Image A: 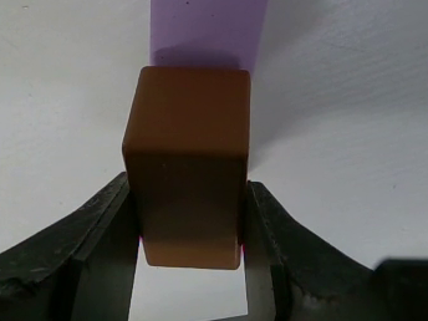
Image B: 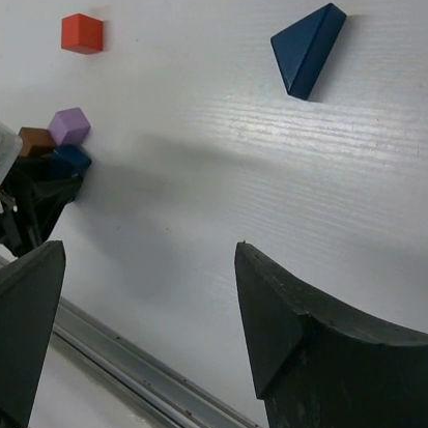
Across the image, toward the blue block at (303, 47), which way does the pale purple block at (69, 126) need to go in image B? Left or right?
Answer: right
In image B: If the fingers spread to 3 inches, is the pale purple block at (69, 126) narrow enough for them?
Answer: Yes.
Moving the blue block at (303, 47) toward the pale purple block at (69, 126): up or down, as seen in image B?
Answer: down
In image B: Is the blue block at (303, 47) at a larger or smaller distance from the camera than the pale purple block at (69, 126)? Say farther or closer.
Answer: closer
